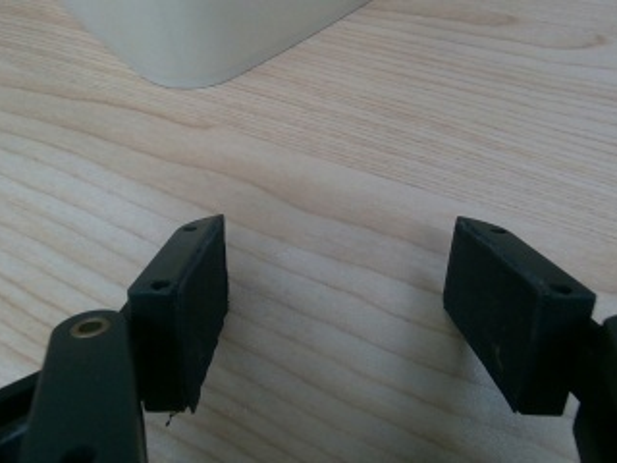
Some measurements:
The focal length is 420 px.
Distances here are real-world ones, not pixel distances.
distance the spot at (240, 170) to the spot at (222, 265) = 0.05 metres
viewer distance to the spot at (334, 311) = 0.11 metres
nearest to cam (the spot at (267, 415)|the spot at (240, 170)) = The spot at (267, 415)
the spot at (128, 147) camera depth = 0.13 metres
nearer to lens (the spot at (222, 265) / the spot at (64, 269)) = The spot at (222, 265)
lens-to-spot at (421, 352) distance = 0.10 metres
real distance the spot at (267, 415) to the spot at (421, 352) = 0.04 metres
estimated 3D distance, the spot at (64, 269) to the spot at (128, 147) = 0.04 metres
